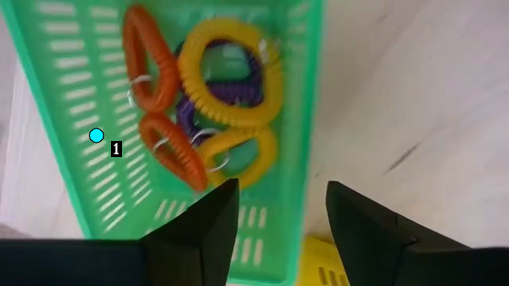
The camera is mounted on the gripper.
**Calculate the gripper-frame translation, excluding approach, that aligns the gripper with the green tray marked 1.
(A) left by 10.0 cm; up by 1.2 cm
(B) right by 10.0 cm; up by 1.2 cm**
A

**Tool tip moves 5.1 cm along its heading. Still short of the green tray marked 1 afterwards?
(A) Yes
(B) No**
B

